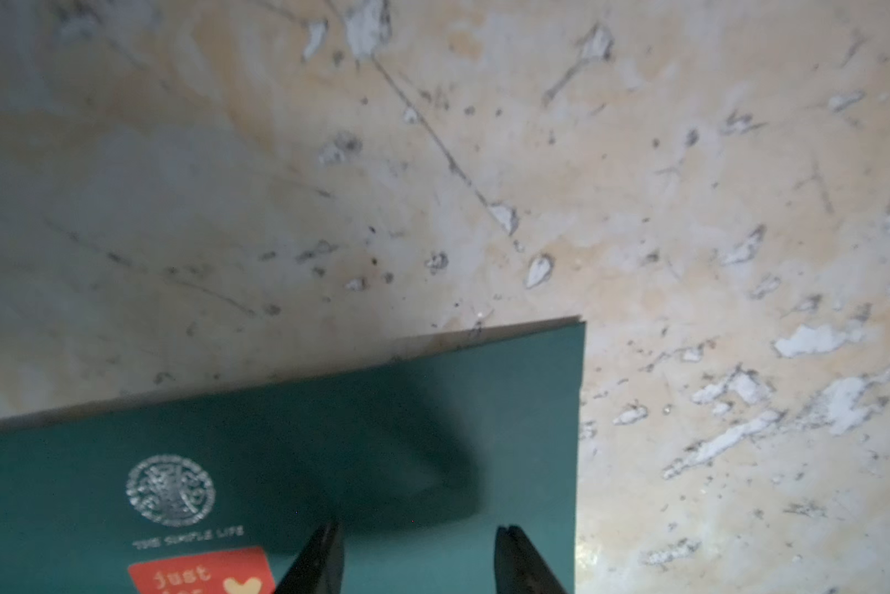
| tool-frame move to the red sticker | 0.06 meters to the left, 0.02 meters down, 0.00 meters forward |
